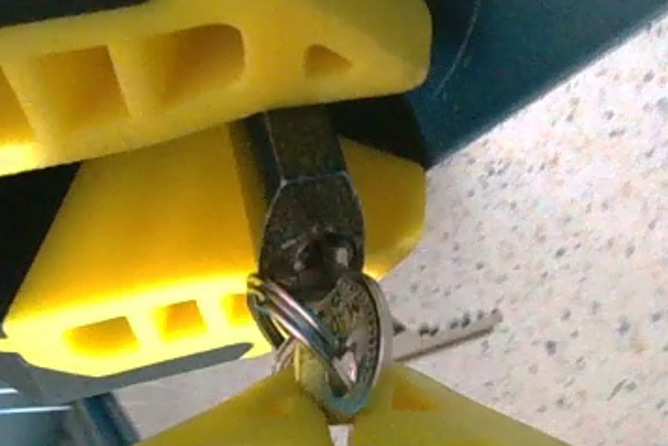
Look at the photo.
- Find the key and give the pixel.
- <335, 338>
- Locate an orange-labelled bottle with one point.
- No orange-labelled bottle in this image.
